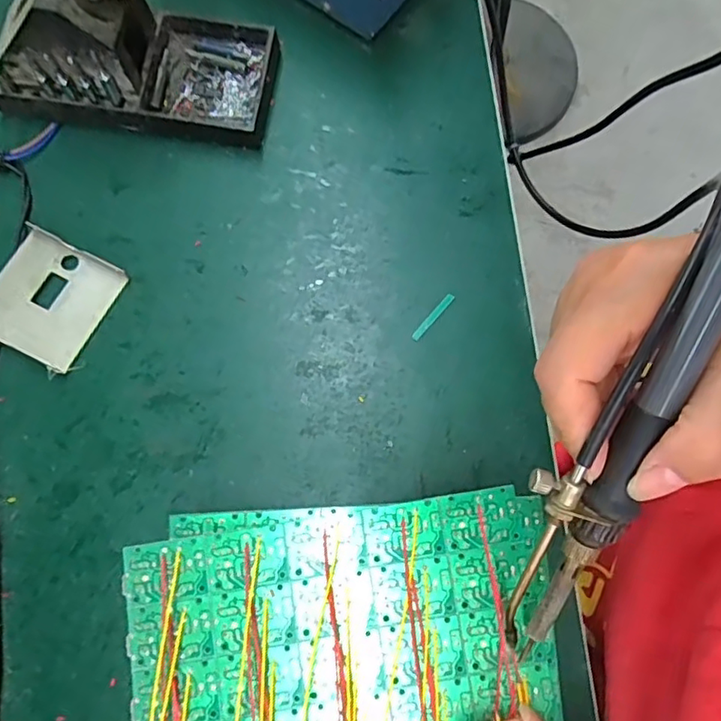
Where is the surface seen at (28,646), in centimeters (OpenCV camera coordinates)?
(-17.3, 15.1, 30.2)

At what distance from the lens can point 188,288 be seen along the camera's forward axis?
14.17 inches

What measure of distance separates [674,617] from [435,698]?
10.8cm

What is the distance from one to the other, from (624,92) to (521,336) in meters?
1.336

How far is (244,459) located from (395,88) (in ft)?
0.866

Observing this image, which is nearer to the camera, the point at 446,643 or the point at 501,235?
the point at 446,643

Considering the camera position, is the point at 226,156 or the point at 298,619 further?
the point at 226,156

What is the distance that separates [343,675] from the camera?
0.780 feet

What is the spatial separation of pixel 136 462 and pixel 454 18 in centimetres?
36.1

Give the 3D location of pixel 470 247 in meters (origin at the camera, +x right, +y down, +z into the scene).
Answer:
(0.069, -0.068, 0.359)

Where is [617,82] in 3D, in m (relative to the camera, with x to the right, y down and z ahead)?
(0.603, -0.637, 1.376)

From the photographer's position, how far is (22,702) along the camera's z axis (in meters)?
0.292

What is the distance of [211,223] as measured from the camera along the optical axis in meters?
0.372

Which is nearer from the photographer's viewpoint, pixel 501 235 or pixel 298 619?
pixel 298 619

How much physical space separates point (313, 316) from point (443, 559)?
0.541 feet

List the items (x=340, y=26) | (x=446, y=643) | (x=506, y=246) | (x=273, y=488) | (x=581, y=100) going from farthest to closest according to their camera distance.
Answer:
1. (x=581, y=100)
2. (x=340, y=26)
3. (x=506, y=246)
4. (x=273, y=488)
5. (x=446, y=643)

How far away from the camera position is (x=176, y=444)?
33.0 cm

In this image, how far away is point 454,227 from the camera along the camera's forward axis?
1.202 ft

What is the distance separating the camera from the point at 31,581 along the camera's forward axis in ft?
1.024

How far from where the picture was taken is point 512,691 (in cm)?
22.9

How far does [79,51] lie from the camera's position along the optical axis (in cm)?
35.8

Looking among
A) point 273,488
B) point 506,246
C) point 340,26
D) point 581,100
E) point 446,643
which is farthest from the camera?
point 581,100

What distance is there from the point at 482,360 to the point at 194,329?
16.9cm
